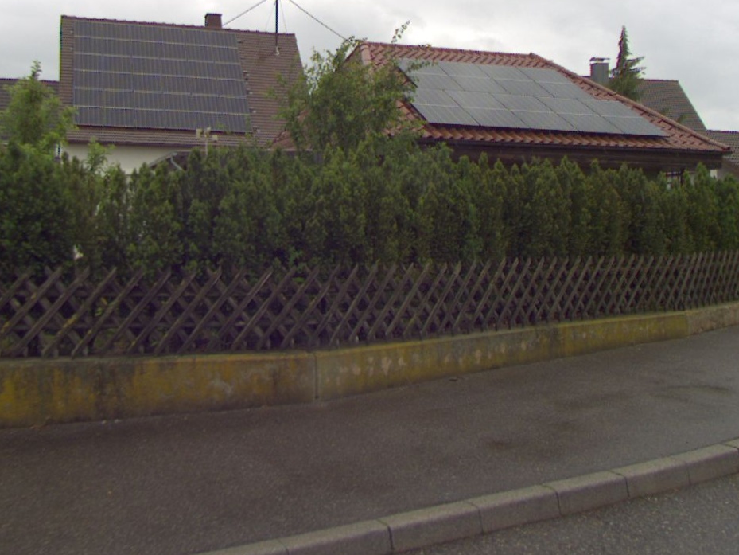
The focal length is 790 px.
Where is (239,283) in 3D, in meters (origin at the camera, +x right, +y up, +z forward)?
(-0.91, -0.04, 5.48)

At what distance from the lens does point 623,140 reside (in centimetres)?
1581

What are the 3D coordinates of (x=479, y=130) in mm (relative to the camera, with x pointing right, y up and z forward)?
(1982, 2601, 14756)

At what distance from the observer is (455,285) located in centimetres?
662

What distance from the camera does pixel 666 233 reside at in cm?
927

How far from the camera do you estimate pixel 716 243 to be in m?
10.3

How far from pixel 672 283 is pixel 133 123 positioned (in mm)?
21045

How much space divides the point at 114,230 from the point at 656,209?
6233 millimetres

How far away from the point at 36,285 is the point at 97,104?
75.6 ft

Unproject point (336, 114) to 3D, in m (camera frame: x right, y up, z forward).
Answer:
(-0.43, 1.99, 9.99)

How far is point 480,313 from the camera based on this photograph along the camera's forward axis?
6.85 metres

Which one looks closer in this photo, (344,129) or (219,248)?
(219,248)

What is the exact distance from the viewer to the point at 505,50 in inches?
770

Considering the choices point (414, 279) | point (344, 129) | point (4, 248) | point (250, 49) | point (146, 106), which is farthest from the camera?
point (250, 49)

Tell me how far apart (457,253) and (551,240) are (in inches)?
44.4

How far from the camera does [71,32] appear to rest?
27566mm

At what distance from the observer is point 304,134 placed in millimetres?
10583

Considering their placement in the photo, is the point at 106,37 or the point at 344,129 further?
the point at 106,37

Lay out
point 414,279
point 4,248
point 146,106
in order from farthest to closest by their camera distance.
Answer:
point 146,106
point 414,279
point 4,248

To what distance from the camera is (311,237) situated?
19.6 ft

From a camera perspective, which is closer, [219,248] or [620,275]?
[219,248]

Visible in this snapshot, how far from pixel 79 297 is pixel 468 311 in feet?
10.3

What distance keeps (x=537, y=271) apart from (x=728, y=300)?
3699 millimetres
